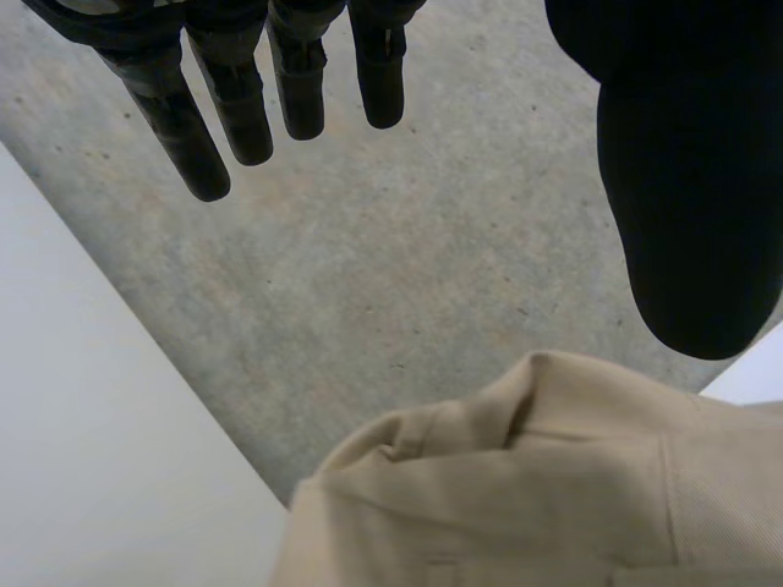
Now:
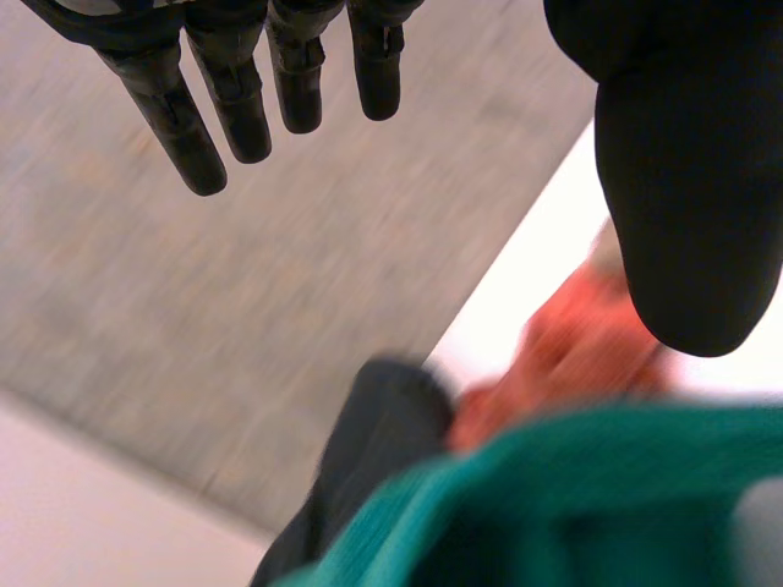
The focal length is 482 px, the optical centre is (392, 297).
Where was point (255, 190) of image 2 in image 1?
[487, 190]
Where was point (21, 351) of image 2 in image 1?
[179, 293]
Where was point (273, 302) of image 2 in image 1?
[470, 322]
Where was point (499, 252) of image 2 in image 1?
[754, 341]
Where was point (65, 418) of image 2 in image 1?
[193, 386]
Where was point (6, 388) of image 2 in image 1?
[148, 330]
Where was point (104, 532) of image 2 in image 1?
[204, 540]
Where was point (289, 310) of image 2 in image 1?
[485, 336]
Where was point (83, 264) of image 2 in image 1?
[279, 218]
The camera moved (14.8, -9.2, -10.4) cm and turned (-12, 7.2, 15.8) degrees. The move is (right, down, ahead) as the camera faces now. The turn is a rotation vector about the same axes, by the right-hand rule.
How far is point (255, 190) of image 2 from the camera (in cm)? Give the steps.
In image 1: (487, 190)
Lens distortion: small
With the camera's turn undone = (487, 190) rotated by (12, -7.2, -15.8) degrees = (382, 65)
Shift in x = 382 - 255 = 127 px
Pixels from centre = 382 - 392 = -10 px
Depth = (focal length * move right - pixels from centre * move ahead) / shift = (482 * 14.8 - (-10) * (-10.4)) / 127 = (7133.6 - 104) / 127 = 7029.6 / 127 = 55.4 cm
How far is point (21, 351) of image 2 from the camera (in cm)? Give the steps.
In image 1: (179, 293)
Lens distortion: small
With the camera's turn undone = (179, 293) rotated by (12, -7.2, -15.8) degrees = (93, 260)
Shift in y = 260 - 351 = -91 px
Pixels from centre = 260 - 297 = -37 px
Depth = (focal length * move down - pixels from centre * move ahead) / shift = (482 * (-9.2) - (-37) * (-10.4)) / (-91) = (-4434.4 - 384.8) / (-91) = -4819.2 / (-91) = 53.0 cm
